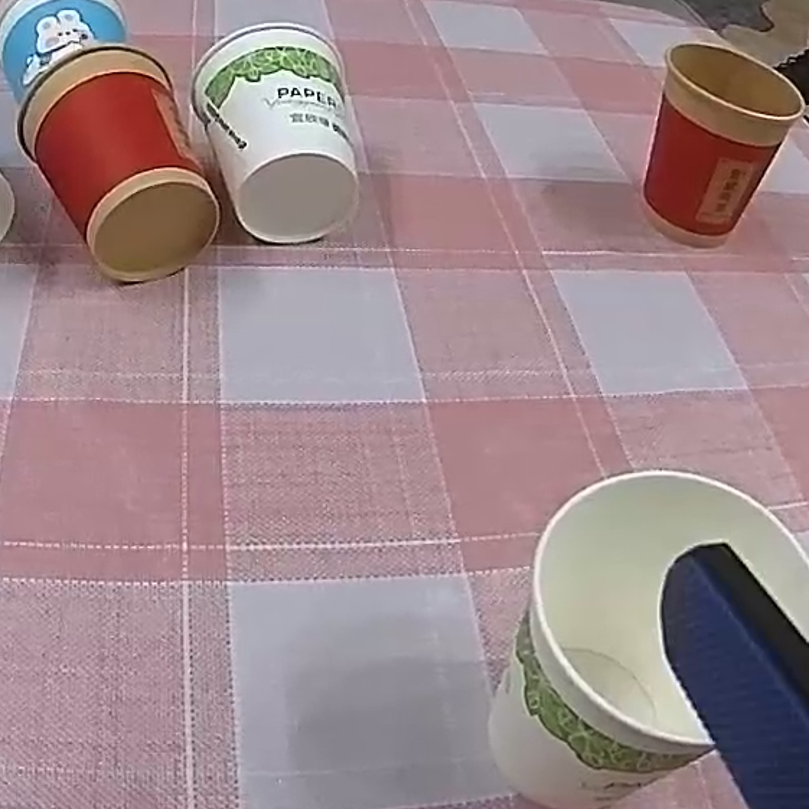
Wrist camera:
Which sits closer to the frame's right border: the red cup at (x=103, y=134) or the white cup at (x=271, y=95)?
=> The white cup.
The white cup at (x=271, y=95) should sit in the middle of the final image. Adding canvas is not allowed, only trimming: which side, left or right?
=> Right.
